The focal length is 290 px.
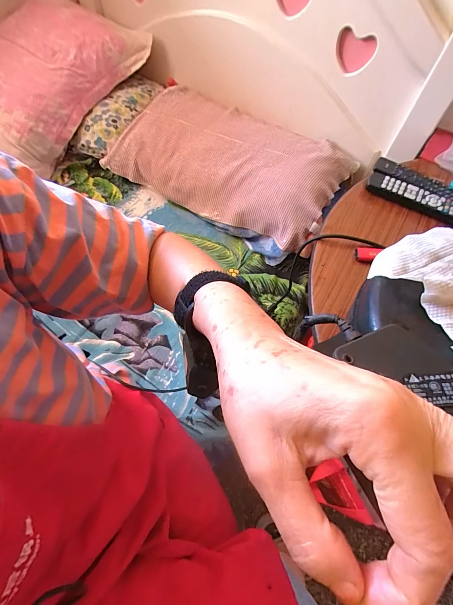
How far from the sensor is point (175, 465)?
0.460 metres

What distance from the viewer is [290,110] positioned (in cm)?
91.2

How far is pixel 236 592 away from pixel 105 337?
1.750 ft

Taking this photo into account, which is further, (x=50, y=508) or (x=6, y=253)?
(x=50, y=508)

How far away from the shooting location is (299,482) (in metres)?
0.123

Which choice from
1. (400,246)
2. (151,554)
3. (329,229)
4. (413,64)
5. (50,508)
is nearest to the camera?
(50,508)

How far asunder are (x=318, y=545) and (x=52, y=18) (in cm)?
127.8

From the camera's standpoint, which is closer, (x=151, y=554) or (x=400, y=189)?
(x=151, y=554)

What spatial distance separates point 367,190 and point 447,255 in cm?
27.3

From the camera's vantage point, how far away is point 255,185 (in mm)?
776

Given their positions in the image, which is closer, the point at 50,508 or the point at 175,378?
the point at 50,508

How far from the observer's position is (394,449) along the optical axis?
106 millimetres

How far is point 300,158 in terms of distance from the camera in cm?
75.4

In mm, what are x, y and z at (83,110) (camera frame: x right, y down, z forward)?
(-421, -564, 855)

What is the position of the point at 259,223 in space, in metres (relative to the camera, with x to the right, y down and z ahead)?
(0.090, -0.211, 0.781)

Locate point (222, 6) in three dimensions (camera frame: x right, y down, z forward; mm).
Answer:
(-10, -770, 758)

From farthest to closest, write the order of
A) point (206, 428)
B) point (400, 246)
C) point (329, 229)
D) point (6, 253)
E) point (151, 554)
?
point (206, 428), point (329, 229), point (151, 554), point (400, 246), point (6, 253)

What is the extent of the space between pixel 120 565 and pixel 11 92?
1097 millimetres

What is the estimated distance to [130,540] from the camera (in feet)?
1.258

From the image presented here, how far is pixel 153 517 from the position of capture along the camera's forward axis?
406 mm

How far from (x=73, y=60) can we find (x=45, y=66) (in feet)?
0.257

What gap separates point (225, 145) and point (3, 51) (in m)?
0.648

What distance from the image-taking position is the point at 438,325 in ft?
0.949
